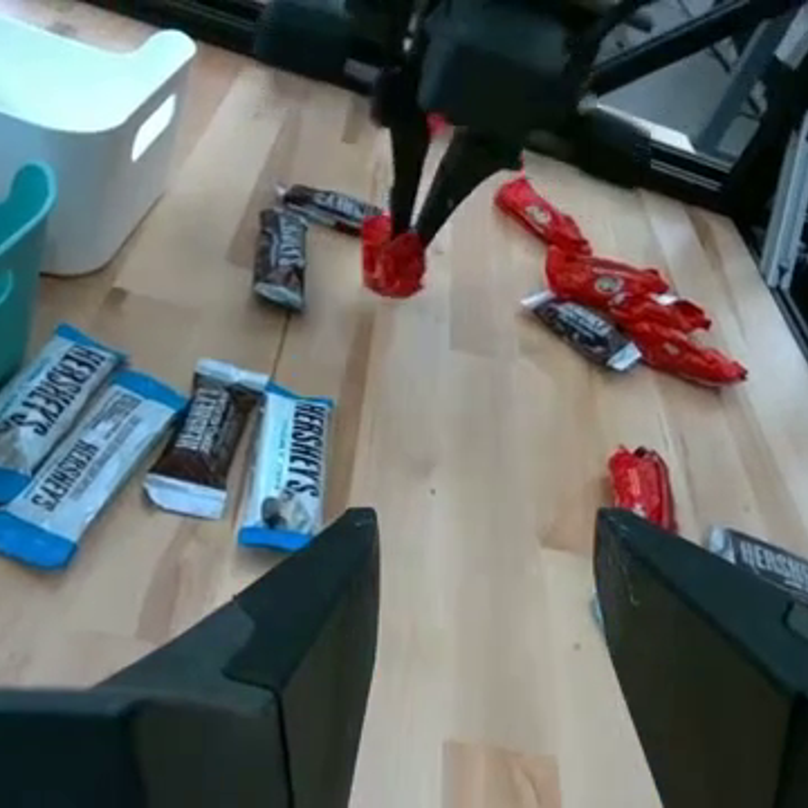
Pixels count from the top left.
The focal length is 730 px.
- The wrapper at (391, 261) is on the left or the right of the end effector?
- left
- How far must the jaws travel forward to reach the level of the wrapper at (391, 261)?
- 27.5 centimetres
